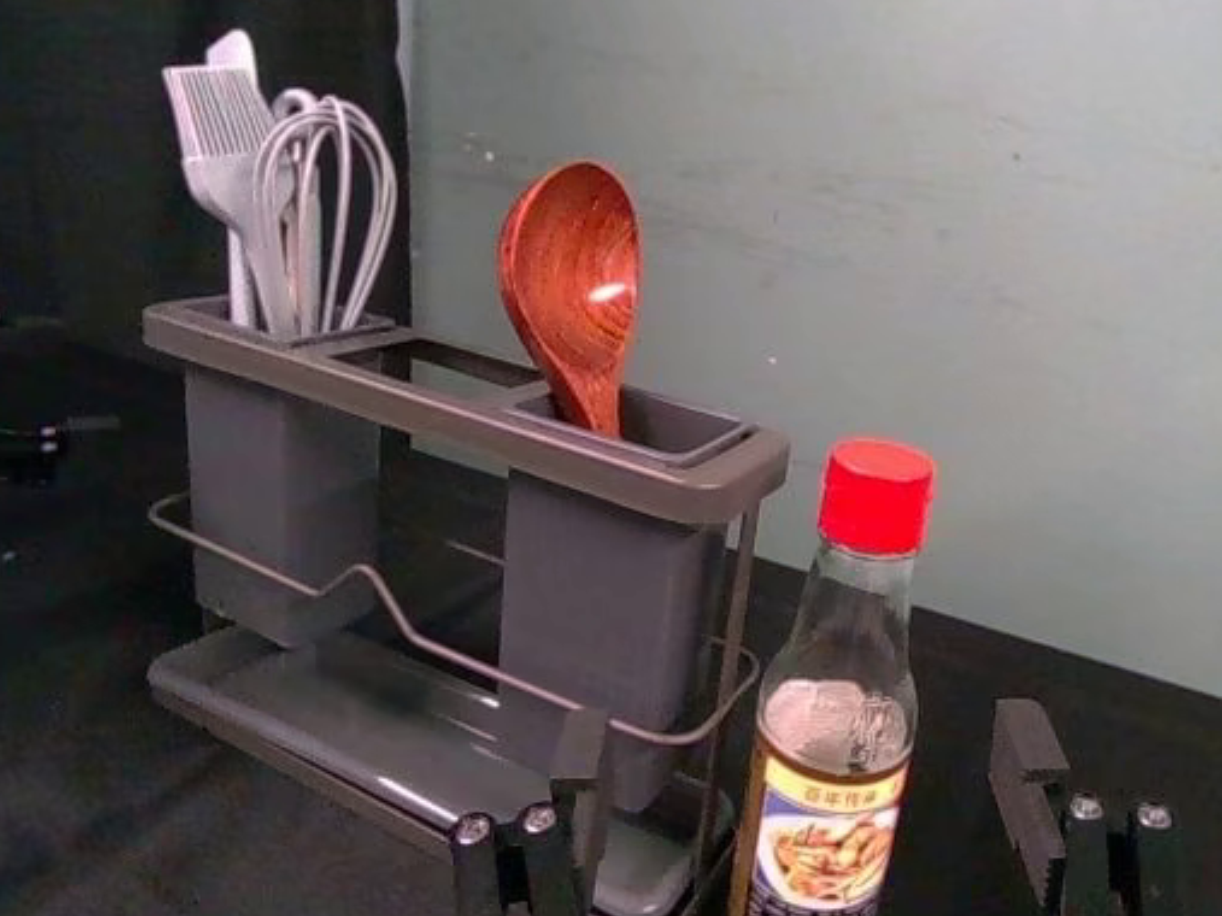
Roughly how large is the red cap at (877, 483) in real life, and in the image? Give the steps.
True size: about 3.2 cm
Opposite edges: (868, 553), (884, 441)
Size in pixels = sqrt((884 - 868)^2 + (553 - 441)^2) = 113 px
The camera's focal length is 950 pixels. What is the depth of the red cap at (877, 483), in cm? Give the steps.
Depth = focal length * true size / size in pixels = 950 * 3.2 / 113 = 26.9 cm
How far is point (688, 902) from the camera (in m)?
0.316
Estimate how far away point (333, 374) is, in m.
0.297
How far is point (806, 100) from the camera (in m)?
0.809
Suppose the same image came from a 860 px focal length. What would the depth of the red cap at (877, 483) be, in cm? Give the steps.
Depth = focal length * true size / size in pixels = 860 * 3.2 / 113 = 24.4 cm
